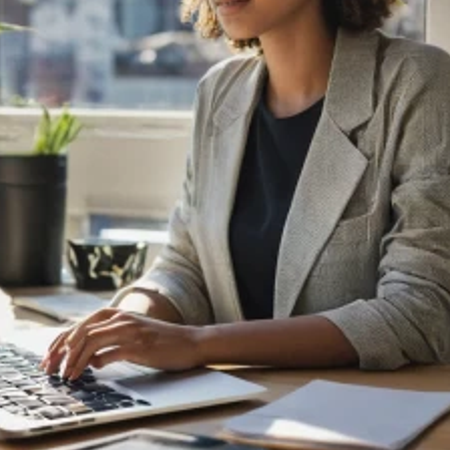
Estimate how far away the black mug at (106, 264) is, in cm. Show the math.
Edges: (68, 263), (145, 263)
Real span ≈ 12.7 cm
Span in the image = 145 − 68 = 77 px
Focal length ≈ 1490 px
Depth = focal length × real span / span in the image = 1490 × 12.7 / 77 = 245.8 cm
